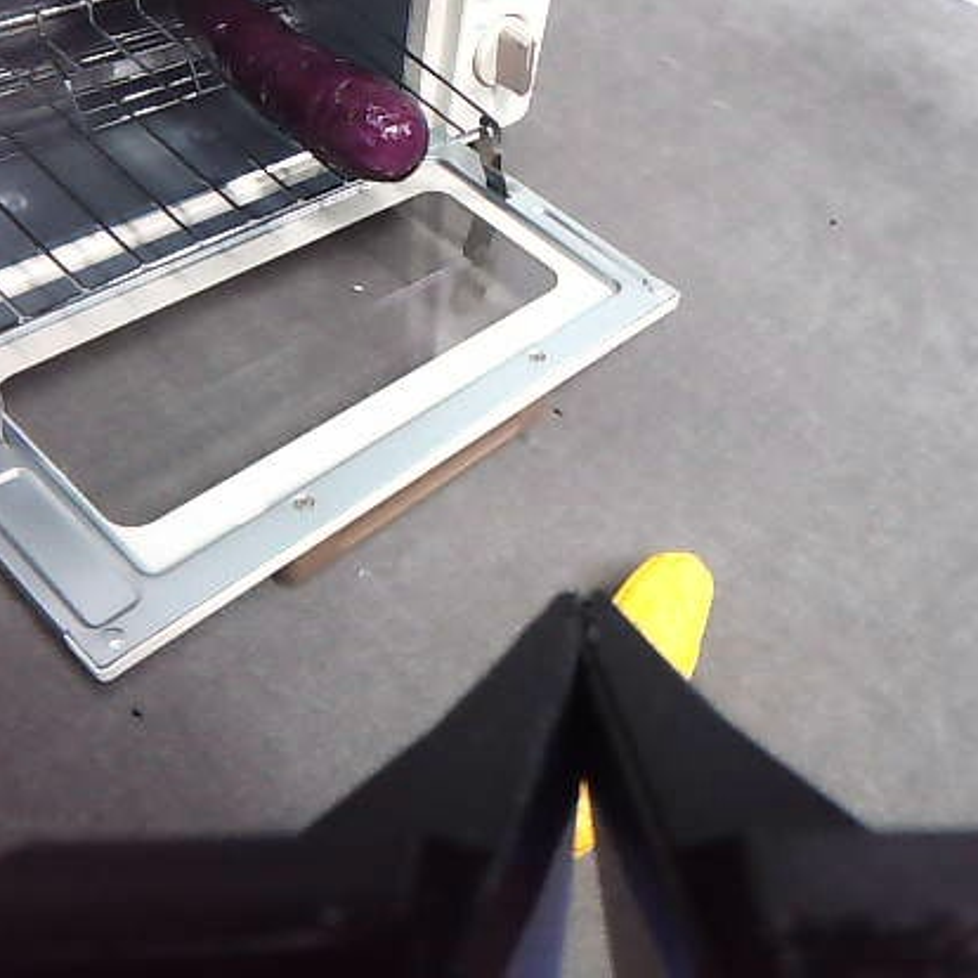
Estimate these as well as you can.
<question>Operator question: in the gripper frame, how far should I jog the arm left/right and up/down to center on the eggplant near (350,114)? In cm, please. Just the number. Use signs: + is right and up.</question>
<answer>(-9.1, 3.3)</answer>
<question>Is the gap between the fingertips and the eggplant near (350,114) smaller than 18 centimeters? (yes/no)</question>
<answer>no</answer>
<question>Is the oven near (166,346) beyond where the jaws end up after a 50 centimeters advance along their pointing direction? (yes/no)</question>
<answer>no</answer>
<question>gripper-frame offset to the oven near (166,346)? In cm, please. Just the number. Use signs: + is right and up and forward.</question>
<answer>(-18.3, -6.7, 34.8)</answer>
